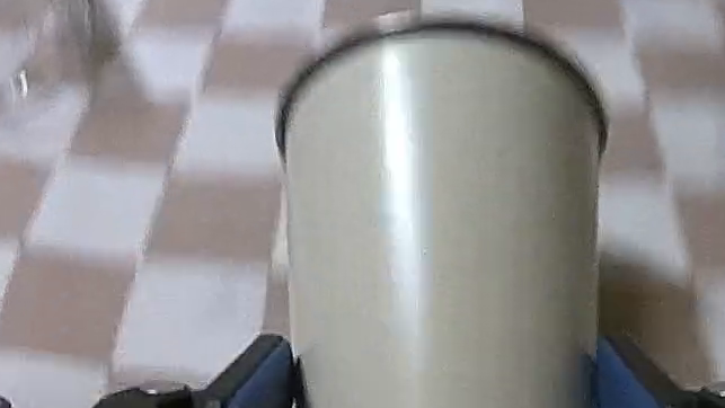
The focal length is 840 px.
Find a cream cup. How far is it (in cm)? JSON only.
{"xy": [440, 265], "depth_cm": 12.5}
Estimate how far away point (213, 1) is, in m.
0.33
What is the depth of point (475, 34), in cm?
14.1
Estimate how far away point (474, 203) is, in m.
0.13
